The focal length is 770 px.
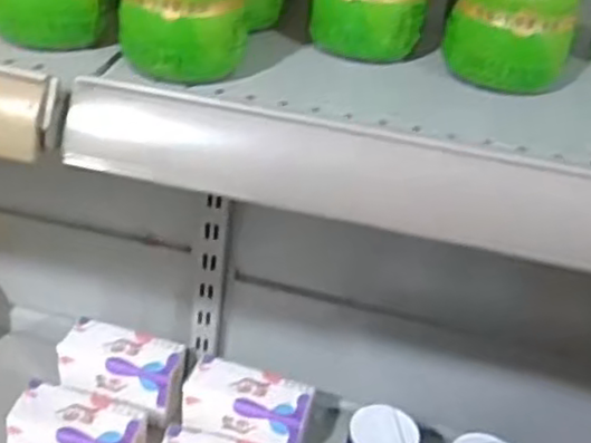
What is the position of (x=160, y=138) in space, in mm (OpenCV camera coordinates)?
(-65, -39, 364)

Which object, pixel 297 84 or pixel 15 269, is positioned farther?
pixel 15 269

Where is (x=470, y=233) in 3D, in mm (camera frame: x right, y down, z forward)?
(79, 6, 359)

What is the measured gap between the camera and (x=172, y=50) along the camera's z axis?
0.39 m

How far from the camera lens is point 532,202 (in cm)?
35.2

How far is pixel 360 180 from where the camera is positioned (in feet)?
1.17

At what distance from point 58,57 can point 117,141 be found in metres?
0.08

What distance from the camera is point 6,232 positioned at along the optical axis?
93.4 cm

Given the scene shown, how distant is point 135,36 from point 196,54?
0.03 meters

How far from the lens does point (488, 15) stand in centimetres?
43.0

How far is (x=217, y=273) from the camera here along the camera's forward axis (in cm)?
83.1

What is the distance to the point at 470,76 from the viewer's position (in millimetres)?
441

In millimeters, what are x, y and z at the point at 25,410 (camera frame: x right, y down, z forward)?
(-275, 192, 755)

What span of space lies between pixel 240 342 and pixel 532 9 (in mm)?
584

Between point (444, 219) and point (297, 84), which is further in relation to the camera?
point (297, 84)

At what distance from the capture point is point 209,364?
2.750ft

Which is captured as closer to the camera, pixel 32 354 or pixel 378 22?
pixel 378 22

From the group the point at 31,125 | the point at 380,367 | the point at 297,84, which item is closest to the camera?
the point at 31,125

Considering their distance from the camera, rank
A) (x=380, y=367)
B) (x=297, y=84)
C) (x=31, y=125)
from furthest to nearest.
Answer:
(x=380, y=367), (x=297, y=84), (x=31, y=125)

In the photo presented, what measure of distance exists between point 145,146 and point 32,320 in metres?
0.67

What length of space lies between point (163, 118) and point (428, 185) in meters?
0.13

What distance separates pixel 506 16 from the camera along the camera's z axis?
0.42 meters
